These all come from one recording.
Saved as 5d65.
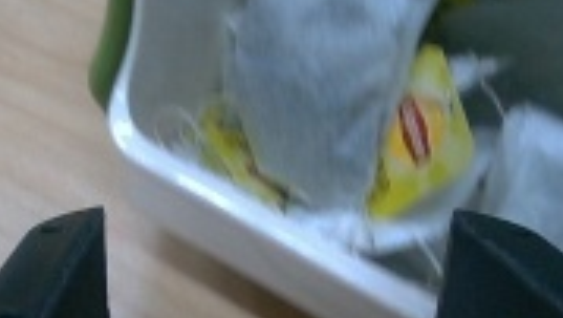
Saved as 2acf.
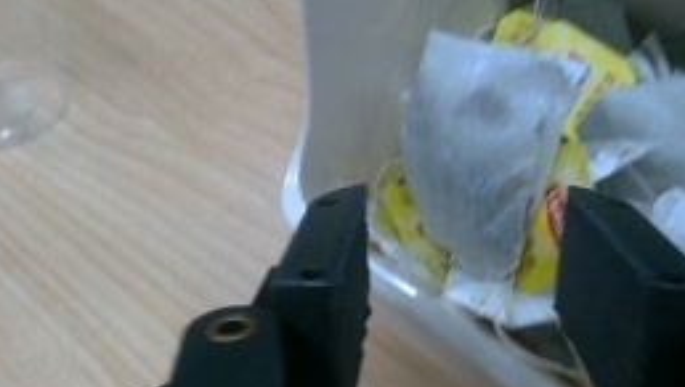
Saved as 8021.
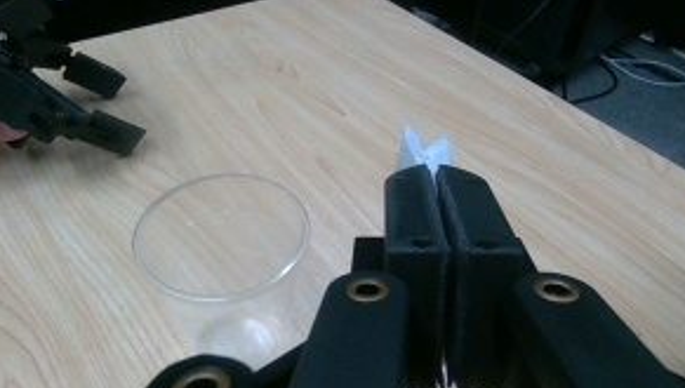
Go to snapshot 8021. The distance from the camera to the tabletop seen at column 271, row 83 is 19 in.
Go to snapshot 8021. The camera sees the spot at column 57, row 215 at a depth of 14 in.
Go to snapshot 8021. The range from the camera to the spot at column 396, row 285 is 3 in.
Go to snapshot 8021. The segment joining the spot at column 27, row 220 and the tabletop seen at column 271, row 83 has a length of 9 in.
